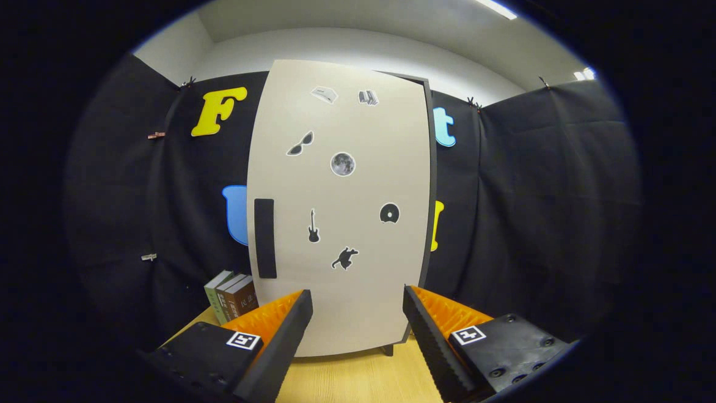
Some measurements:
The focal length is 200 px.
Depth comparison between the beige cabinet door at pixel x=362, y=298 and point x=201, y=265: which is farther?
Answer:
point x=201, y=265
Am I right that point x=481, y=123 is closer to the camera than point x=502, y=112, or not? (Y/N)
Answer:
N
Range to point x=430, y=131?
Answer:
38.9 cm
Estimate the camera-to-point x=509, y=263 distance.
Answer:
79.8 cm
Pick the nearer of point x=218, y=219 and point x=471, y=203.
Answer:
point x=218, y=219
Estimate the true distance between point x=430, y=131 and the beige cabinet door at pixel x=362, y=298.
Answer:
41.7 cm
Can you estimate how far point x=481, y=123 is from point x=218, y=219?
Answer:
151.0 cm
